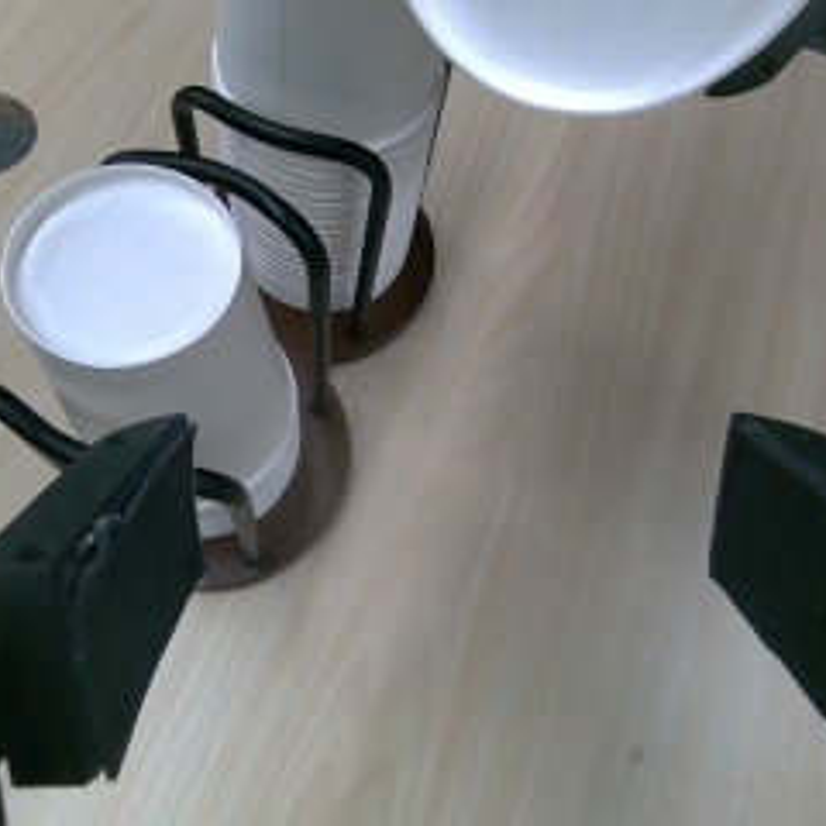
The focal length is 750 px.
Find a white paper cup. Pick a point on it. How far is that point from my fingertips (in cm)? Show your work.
Where the fingertips would meet: pixel (446, 463), depth ≈ 11.4 cm
White paper cup: pixel (135, 311), depth ≈ 17.1 cm
Ahead = object depth - fingertip depth = 17.1 - 11.4 = 5.7 cm
Right of the fingertips ≈ -6.6 cm
Down from the fingertips ≈ -3.1 cm
Total distance = √(ahead² + right² + down²) = √(5.7² + (-6.6)² + (-3.1)²) = 9.3 cm
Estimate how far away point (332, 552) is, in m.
0.296
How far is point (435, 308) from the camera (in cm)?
33.9
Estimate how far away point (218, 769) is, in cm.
26.5
